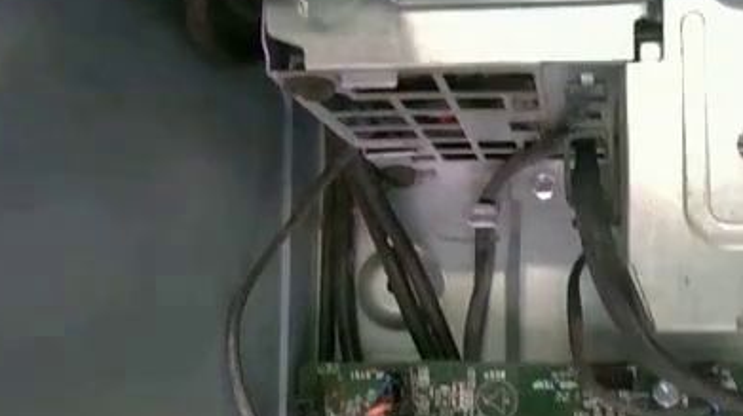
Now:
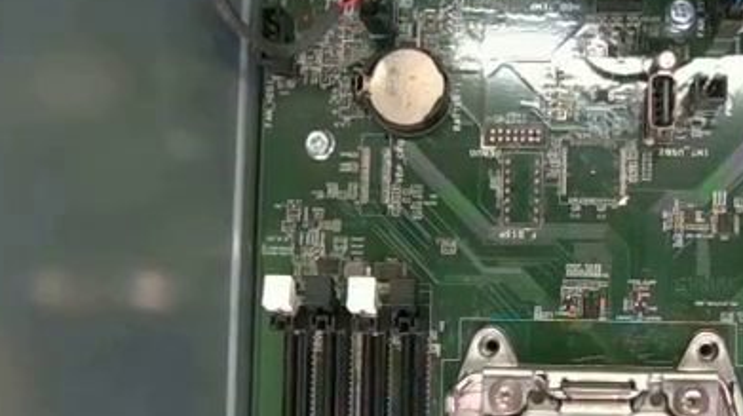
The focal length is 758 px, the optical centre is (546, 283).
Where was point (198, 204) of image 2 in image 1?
out of view
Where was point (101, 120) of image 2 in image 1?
out of view
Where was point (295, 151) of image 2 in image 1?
out of view
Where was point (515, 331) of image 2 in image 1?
out of view
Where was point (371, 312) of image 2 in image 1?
out of view
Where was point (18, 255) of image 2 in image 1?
out of view
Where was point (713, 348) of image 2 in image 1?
out of view
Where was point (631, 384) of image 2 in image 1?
out of view
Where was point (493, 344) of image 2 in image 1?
out of view
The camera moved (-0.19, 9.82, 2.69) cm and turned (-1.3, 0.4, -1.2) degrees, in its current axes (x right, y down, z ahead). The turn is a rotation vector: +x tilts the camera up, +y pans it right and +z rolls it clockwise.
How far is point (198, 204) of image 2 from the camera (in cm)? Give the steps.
Match in image 1: out of view, so can't triangulate
Estimated depth: about 17.3 cm
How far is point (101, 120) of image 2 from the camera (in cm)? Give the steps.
Match in image 1: out of view, so can't triangulate
Estimated depth: about 13.6 cm
